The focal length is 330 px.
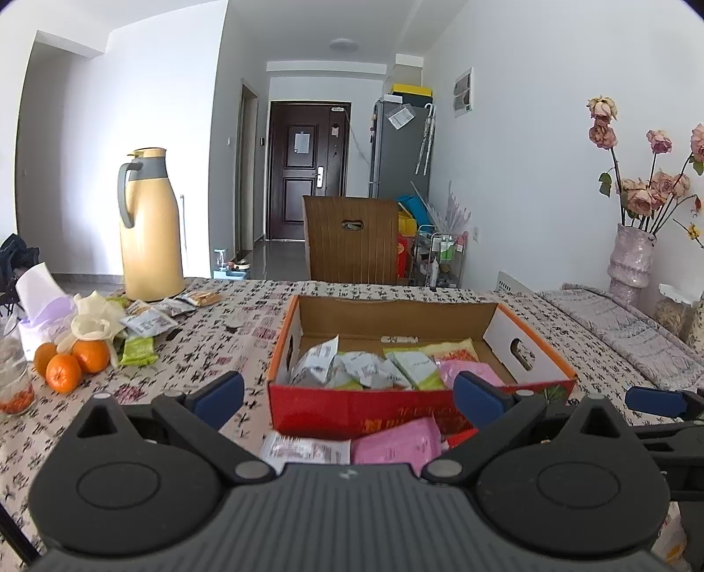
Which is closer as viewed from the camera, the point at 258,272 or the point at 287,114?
the point at 258,272

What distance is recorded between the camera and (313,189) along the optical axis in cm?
461.9

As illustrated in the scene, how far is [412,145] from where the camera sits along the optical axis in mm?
2861

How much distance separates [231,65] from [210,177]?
3.865 feet

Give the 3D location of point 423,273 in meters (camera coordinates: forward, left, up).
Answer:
(2.250, -0.512, 0.138)

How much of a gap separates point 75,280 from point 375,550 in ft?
12.953

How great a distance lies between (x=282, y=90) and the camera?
158.87 inches

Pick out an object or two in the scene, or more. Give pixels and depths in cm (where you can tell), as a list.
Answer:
- tissue pack (40, 304)
- open cardboard box (405, 412): 28.3 cm
- yellow thermos jug (150, 229): 54.2 cm
- jar (13, 383)

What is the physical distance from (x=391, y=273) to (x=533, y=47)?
134.1 cm

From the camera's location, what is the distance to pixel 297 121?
13.973 feet

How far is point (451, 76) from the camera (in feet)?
7.279

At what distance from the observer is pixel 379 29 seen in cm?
260.9

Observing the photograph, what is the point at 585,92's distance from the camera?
31.83 inches

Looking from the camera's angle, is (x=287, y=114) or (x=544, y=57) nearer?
(x=544, y=57)

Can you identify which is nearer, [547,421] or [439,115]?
[547,421]

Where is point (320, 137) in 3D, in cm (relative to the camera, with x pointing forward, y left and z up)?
(437.4, 41.6, 224.8)

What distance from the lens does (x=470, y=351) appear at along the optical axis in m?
0.448

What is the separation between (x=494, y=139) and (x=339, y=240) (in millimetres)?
1181
